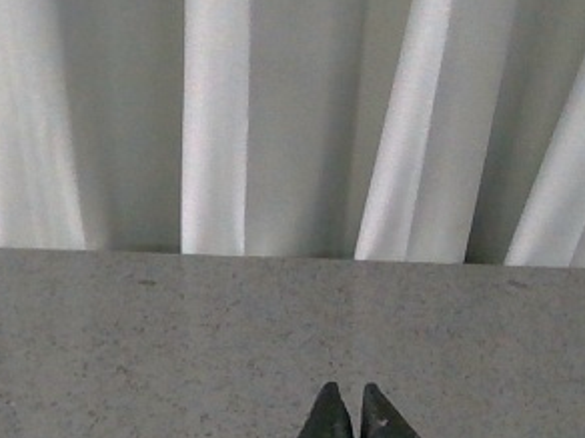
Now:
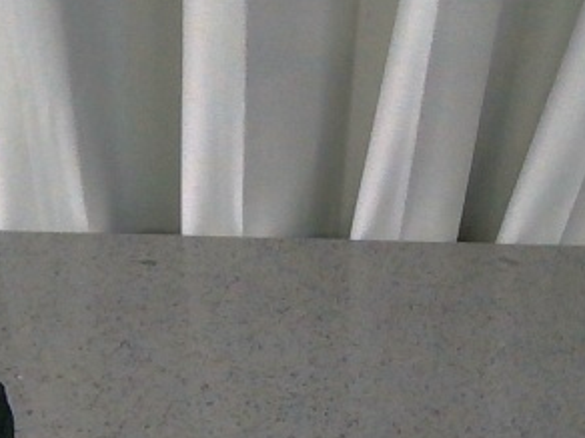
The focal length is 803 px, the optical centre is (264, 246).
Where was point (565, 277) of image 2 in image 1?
[576, 300]
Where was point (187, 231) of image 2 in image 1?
[187, 249]
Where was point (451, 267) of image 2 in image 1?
[458, 289]
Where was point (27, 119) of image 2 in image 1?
[22, 133]
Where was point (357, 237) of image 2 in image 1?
[362, 257]
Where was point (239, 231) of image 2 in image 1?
[240, 250]
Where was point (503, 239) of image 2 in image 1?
[512, 260]
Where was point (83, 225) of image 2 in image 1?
[79, 242]
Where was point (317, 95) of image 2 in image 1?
[322, 111]
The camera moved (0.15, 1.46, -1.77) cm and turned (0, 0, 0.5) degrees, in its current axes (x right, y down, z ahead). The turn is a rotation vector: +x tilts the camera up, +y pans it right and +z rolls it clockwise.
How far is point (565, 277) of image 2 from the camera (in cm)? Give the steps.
Match in image 1: (576, 300)
Lens distortion: small
Corrected for the turn = (576, 300) rotated by (0, 0, -0.5) degrees = (576, 297)
Disparity in y = 297 - 277 = 20 px
Pixels from centre = 297 - 246 = 51 px
Depth = (focal length * move down - pixels from centre * move ahead) / disparity = (803 * 1.46 - 51 * (-1.77)) / 20 = (1172.38 - (-90.27)) / 20 = 1262.65 / 20 = 63.1 cm
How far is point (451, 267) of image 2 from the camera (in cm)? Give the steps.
Match in image 1: (458, 289)
Lens distortion: small
Corrected for the turn = (458, 289) rotated by (0, 0, -0.5) degrees = (458, 287)
Disparity in y = 287 - 267 = 20 px
Pixels from centre = 287 - 246 = 41 px
Depth = (focal length * move down - pixels from centre * move ahead) / disparity = (803 * 1.46 - 41 * (-1.77)) / 20 = (1172.38 - (-72.57)) / 20 = 1244.95 / 20 = 62.2 cm
